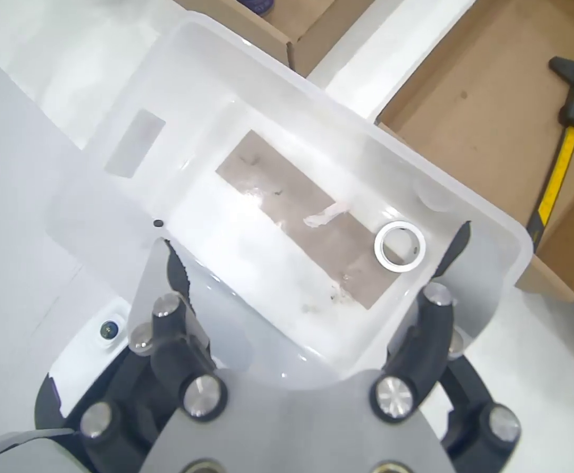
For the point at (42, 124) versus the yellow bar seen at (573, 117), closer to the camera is the yellow bar seen at (573, 117).
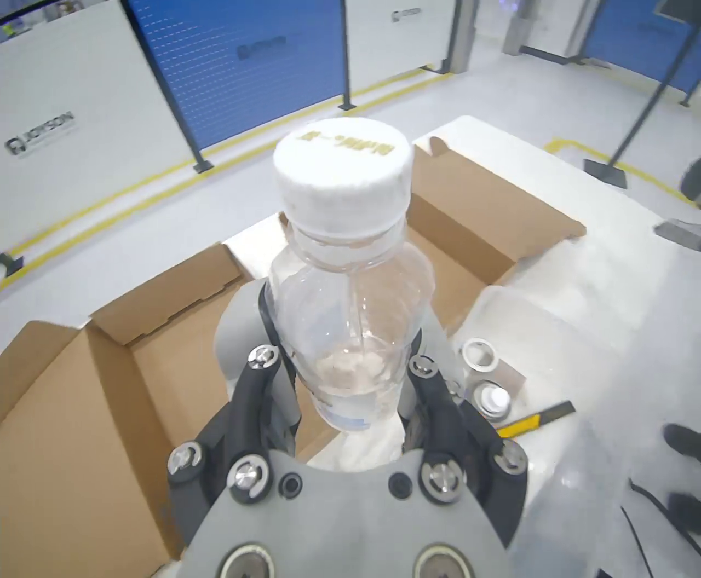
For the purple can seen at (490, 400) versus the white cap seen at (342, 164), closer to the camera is the white cap.
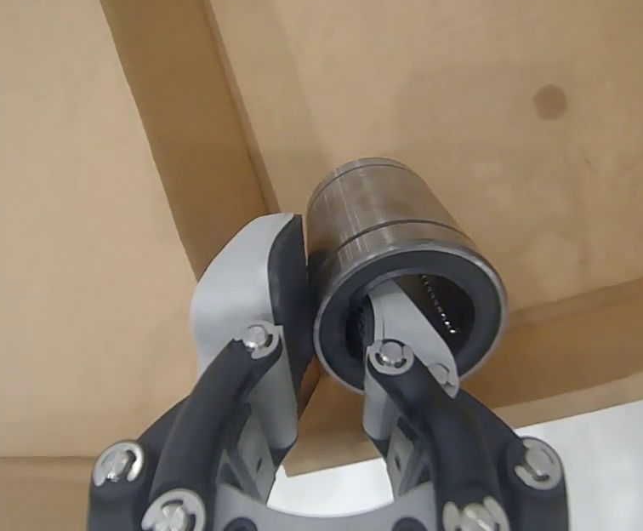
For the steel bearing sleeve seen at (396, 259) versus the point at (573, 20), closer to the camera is the steel bearing sleeve seen at (396, 259).
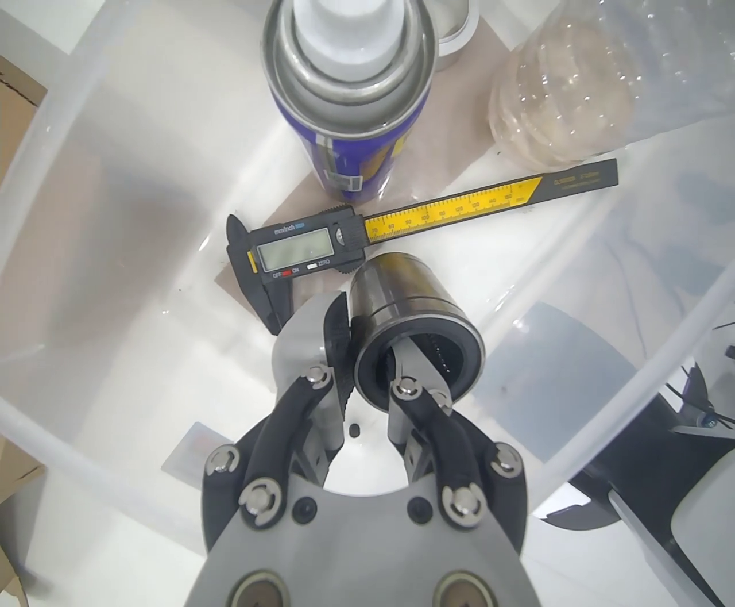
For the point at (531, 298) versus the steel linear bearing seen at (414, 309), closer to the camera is the steel linear bearing seen at (414, 309).
